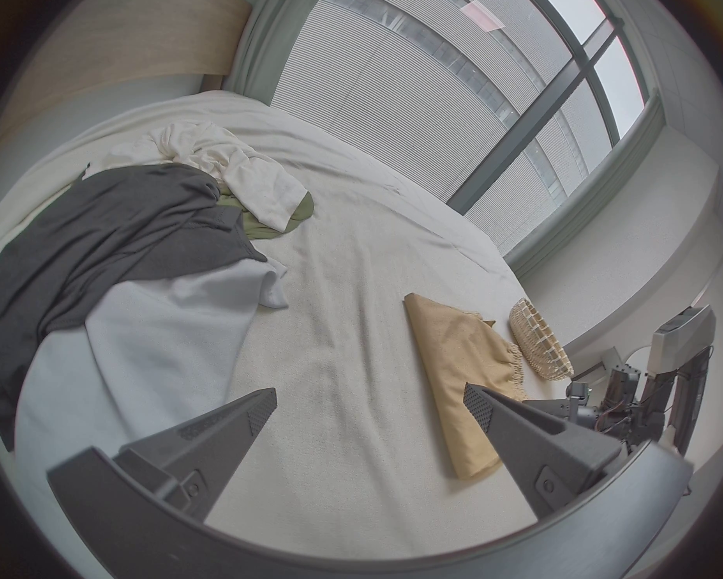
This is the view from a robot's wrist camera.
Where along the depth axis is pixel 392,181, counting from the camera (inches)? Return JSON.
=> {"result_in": 30.5}
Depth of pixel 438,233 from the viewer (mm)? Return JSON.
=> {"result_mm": 611}
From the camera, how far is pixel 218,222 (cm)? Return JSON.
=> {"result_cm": 17.8}
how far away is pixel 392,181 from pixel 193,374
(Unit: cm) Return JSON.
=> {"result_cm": 87.2}
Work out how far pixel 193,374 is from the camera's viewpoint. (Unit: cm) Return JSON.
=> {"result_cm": 11.5}
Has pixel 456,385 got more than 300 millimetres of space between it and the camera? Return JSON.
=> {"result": false}
